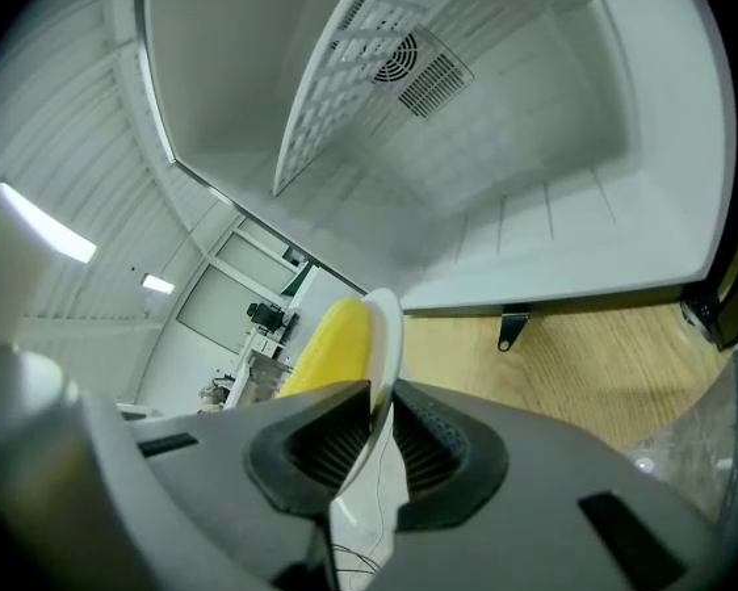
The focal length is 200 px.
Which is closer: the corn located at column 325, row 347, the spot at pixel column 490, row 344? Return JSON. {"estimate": "corn located at column 325, row 347"}
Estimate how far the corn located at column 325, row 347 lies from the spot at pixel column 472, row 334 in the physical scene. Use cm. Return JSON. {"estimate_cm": 20.2}
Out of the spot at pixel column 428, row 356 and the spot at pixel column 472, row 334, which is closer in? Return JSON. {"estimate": "spot at pixel column 472, row 334"}
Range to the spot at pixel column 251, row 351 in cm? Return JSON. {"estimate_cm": 246.5}
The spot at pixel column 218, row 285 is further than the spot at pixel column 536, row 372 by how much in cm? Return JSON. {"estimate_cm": 417.8}
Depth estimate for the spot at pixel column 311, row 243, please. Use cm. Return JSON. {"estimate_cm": 27.5}
